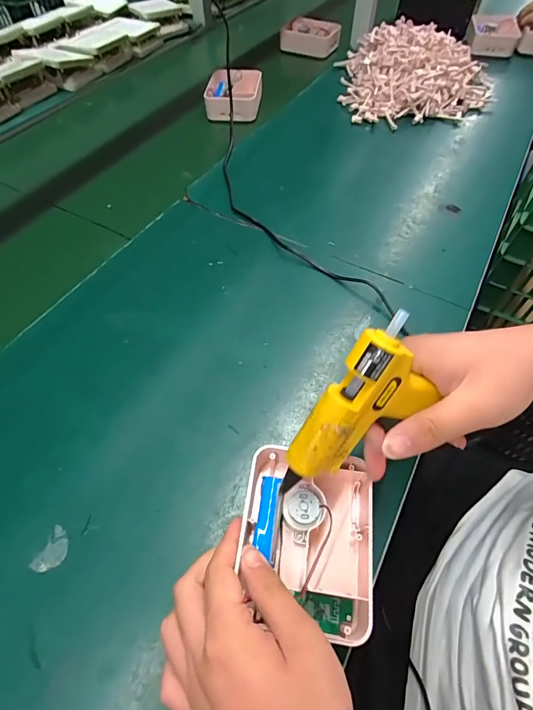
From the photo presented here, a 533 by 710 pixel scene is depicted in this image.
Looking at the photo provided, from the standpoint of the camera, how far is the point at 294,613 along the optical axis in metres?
0.239

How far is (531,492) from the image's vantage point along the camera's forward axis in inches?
15.98

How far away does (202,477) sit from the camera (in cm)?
34.8

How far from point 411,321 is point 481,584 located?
297mm

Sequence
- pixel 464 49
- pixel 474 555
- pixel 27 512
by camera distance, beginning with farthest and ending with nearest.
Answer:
pixel 464 49, pixel 474 555, pixel 27 512

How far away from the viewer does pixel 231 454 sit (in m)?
0.360

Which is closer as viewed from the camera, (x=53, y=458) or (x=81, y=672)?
(x=81, y=672)

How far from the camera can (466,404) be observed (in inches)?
9.53

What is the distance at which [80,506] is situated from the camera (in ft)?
1.086

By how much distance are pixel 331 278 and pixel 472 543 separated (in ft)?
1.116

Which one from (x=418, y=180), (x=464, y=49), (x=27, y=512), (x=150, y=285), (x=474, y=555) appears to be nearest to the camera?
(x=27, y=512)

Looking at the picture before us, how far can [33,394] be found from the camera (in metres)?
0.379

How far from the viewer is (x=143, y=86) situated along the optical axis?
2.974ft

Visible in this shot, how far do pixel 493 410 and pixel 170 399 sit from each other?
0.948 ft

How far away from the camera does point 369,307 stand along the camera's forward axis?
0.465 m

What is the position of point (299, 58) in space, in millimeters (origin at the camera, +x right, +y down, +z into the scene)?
(81, -729, 924)

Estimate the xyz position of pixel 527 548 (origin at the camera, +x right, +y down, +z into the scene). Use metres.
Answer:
(0.239, 0.177, 0.344)

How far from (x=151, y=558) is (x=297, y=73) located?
1.106 metres

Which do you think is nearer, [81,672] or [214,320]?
[81,672]

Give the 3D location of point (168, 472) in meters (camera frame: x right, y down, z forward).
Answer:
(-0.092, 0.110, 0.351)

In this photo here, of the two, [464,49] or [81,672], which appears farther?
[464,49]

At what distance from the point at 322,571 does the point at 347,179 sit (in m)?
0.570

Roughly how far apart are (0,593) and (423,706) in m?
0.378
